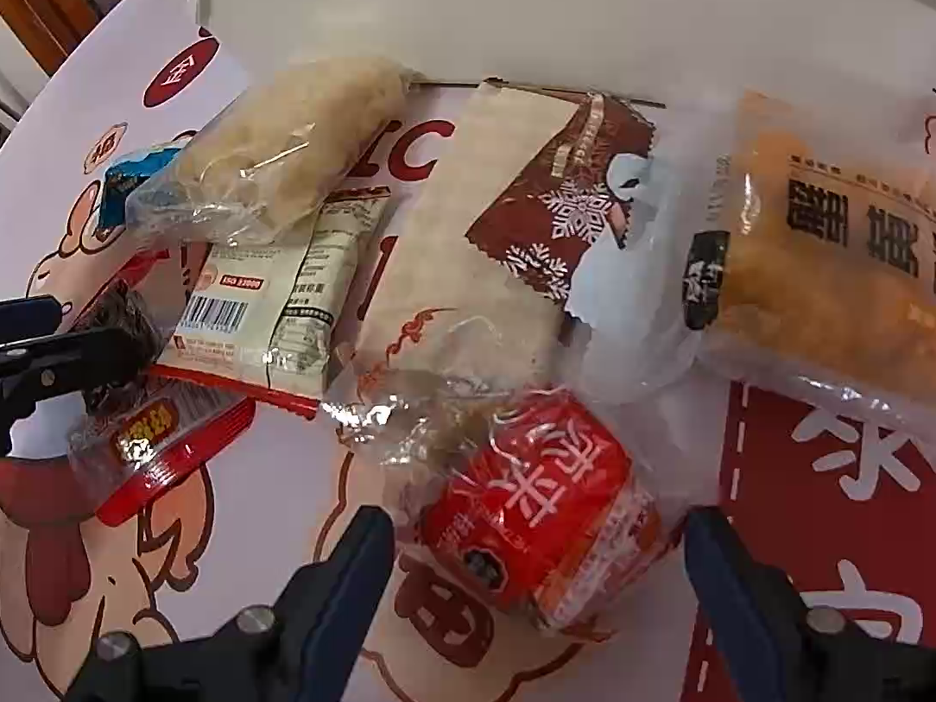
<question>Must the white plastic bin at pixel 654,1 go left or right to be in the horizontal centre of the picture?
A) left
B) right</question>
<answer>A</answer>
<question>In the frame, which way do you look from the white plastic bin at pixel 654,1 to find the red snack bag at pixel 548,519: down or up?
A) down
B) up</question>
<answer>A</answer>
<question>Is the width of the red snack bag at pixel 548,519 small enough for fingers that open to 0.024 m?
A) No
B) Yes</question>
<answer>A</answer>
